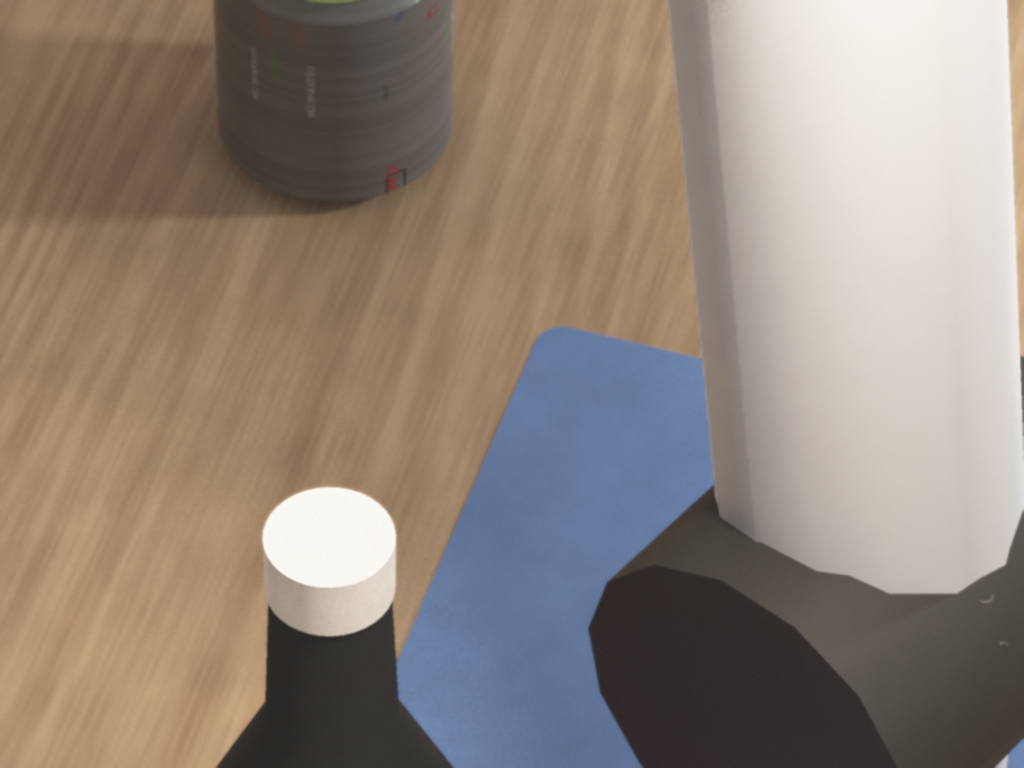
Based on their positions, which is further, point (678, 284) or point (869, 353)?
point (678, 284)

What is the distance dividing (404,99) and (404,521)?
0.151 m

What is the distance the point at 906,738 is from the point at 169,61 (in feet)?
1.843

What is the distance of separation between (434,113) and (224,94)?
0.229ft

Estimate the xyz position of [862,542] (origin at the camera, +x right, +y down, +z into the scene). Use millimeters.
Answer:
(84, 38, 1119)

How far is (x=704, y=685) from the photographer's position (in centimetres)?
115.7

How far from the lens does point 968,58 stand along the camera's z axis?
1039 mm

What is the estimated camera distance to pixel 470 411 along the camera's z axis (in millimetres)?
1496

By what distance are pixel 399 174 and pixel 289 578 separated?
51.4 centimetres

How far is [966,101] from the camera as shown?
1.046 m

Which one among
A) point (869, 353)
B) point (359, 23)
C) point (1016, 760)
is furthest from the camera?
point (359, 23)

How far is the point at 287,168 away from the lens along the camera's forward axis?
1.544 metres

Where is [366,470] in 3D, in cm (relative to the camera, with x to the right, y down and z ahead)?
(-4.6, 2.7, 147.8)

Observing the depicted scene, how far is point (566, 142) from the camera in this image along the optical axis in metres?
1.581

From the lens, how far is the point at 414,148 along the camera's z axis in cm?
154.8

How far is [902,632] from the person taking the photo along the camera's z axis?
1.126m

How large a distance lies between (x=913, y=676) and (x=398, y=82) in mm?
450

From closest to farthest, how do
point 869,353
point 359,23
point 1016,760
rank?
point 869,353, point 1016,760, point 359,23

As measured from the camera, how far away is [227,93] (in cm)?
154.4

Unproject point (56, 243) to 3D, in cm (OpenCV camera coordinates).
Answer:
(-15.1, -4.6, 154.4)

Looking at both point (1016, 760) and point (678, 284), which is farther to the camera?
point (678, 284)

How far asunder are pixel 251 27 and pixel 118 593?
0.640ft
